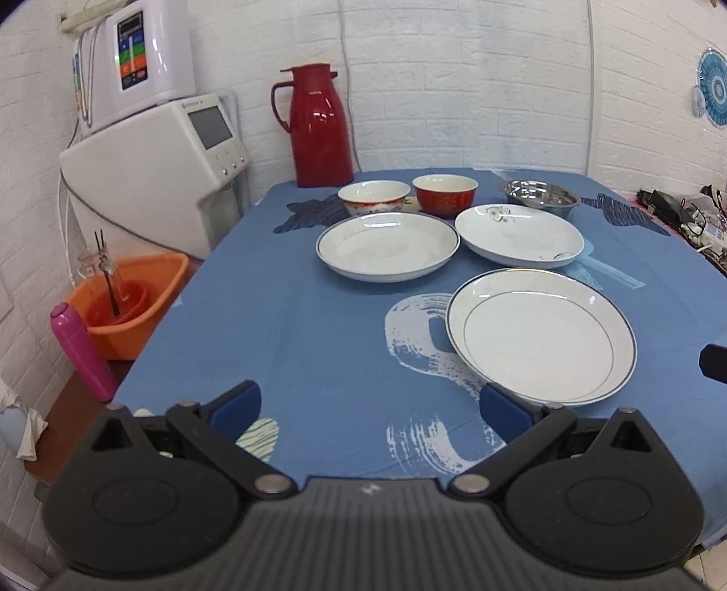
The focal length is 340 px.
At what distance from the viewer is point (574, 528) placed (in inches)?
1.63

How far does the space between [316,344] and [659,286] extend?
44.7cm

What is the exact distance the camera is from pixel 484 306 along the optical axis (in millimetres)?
317

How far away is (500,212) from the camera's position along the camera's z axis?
48.6 centimetres

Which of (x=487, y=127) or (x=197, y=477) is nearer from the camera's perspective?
(x=197, y=477)

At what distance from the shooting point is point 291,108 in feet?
2.131

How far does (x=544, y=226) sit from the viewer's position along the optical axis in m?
0.452

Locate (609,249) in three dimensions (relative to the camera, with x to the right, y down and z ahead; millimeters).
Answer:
(357, -81, 424)

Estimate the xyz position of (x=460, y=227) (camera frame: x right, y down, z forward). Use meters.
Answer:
(0.111, -0.098, 0.430)

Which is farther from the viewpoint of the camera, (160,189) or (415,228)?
(160,189)

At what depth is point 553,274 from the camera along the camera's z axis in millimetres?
323

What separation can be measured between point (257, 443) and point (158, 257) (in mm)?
649

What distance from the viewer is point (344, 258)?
0.421 m

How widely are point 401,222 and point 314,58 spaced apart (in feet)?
1.767

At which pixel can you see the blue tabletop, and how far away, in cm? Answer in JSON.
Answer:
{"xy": [317, 345], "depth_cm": 31.1}

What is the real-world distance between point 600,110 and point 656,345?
80.8 centimetres

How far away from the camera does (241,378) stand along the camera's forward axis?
280 mm

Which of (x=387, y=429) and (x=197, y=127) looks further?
(x=197, y=127)
